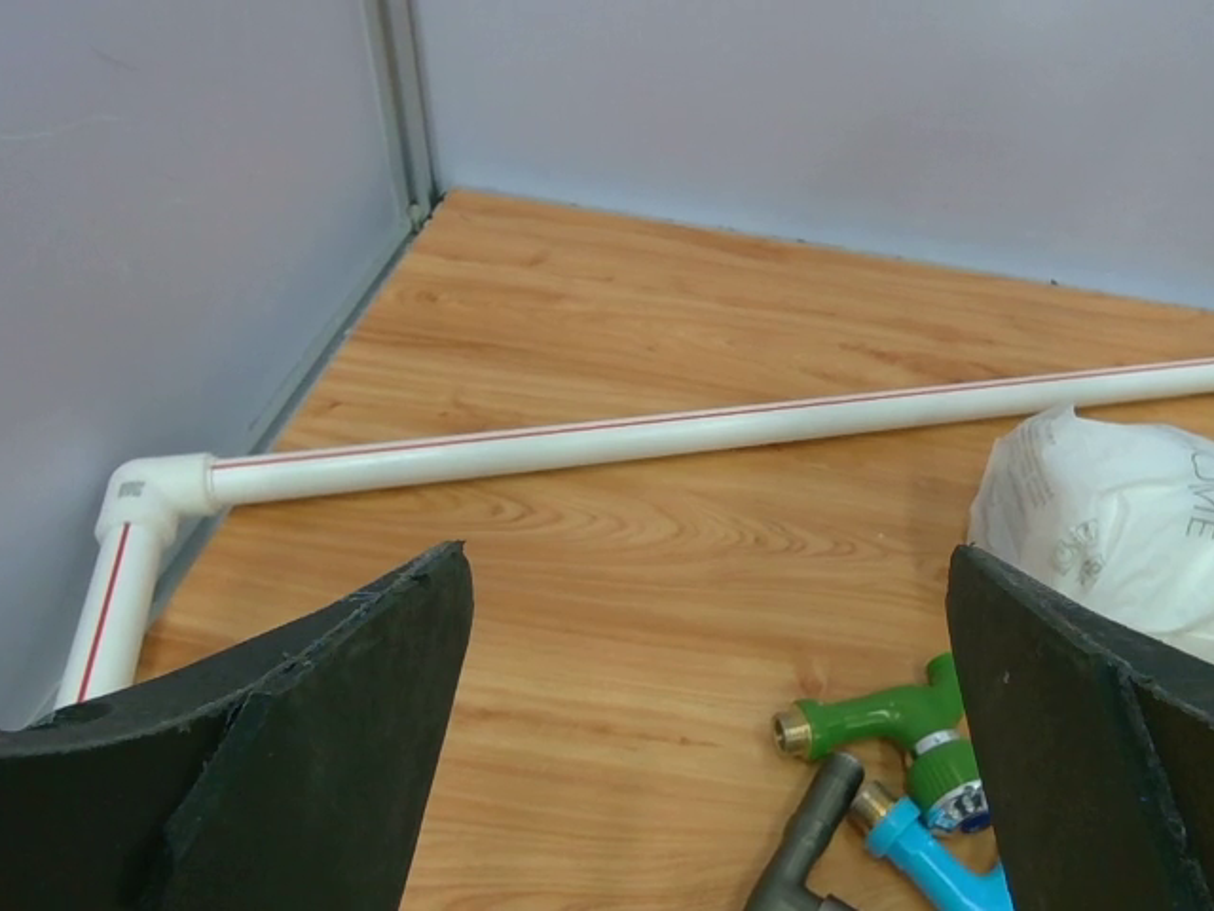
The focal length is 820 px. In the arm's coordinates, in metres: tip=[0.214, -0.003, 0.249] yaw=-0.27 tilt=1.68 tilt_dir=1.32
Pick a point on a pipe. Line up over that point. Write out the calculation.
Pipe: pixel (905, 716)
Going straight down, the gripper lands: below the image
Offset right in the image: about 0.110 m
Offset up in the image: about 0.091 m
Image right, in the arm's axes = (cos(yaw), sin(yaw)) = (cos(-0.27), sin(-0.27)) = (0.964, -0.267)
Image up, in the arm's axes = (-sin(yaw), cos(yaw)) = (0.267, 0.964)
Move = offset right * image right + offset up * image up = 0.110 * (0.964, -0.267) + 0.091 * (0.267, 0.964) = (0.130, 0.058) m
New position = tip + move = (0.214, -0.003) + (0.130, 0.058) = (0.344, 0.055) m
Length of the move = sqrt(0.130^2 + 0.058^2) = 0.142 m
Lined up already (within 0.02 m)? 0.142 >= 0.02, so no
